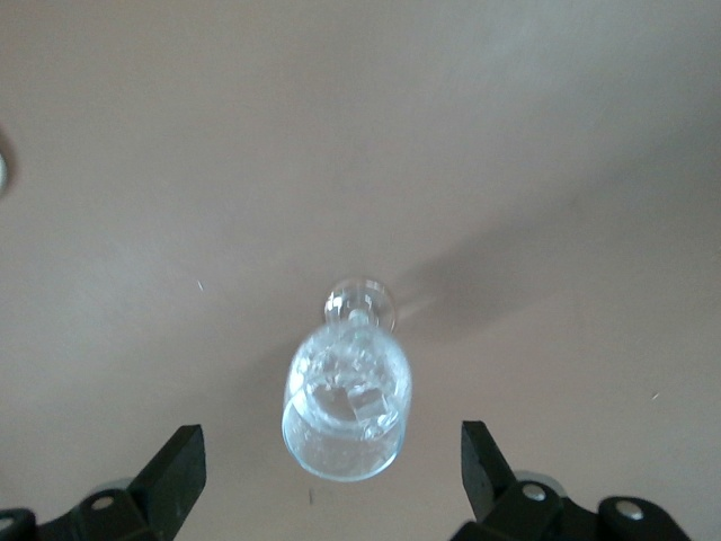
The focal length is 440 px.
What depth would a depth sensor at the camera report for the spot at pixel 251,437? (in inches) -> 18.1 inches
Measure how far the spot at pixel 118,159 and the spot at pixel 44,415 are from each other. (in inches) -> 11.5 inches
depth check: the spot at pixel 189,452 beyond the spot at pixel 44,415? Reply YES or NO. -> NO
Estimate the camera's range to the spot at pixel 118,159. (in inches) -> 16.0 inches
What's the camera's distance to the spot at pixel 91,354? (in inches) -> 17.7 inches
Estimate the camera's range to the spot at pixel 282,382. (in inches) -> 17.5 inches
